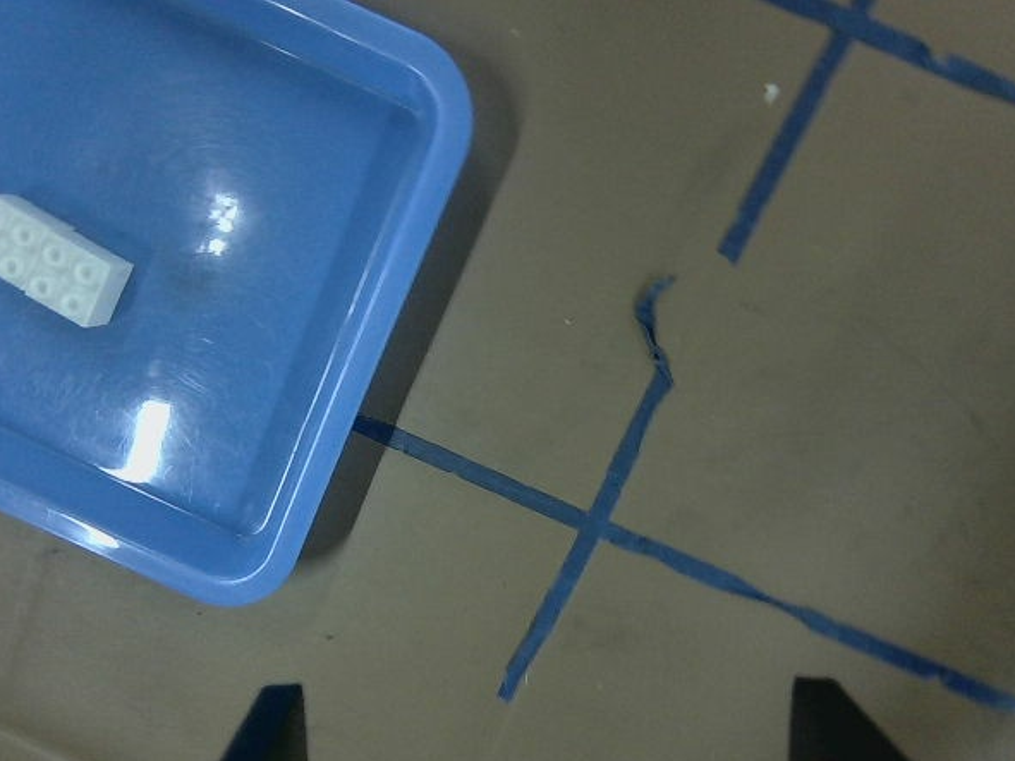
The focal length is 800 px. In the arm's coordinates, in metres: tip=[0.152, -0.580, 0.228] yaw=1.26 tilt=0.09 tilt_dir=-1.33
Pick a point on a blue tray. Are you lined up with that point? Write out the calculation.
Blue tray: pixel (258, 148)
Spot straight below the gripper: (547, 460)
Error right in the picture: about -0.126 m
Error up in the picture: about 0.145 m
Picture right, in the arm's axes = (cos(yaw), sin(yaw)) = (cos(1.26), sin(1.26)) = (0.306, 0.952)
Picture up, in the arm's axes = (-sin(yaw), cos(yaw)) = (-0.952, 0.306)
Move = error right * picture right + error up * picture up = -0.126 * (0.306, 0.952) + 0.145 * (-0.952, 0.306) = (-0.177, -0.076) m
Goal = tip + move = (0.152, -0.580) + (-0.177, -0.076) = (-0.025, -0.656) m
Length of the move = sqrt((-0.177)^2 + (-0.076)^2) = 0.193 m
Lined up (within 0.02 m)? 0.193 >= 0.02, so no
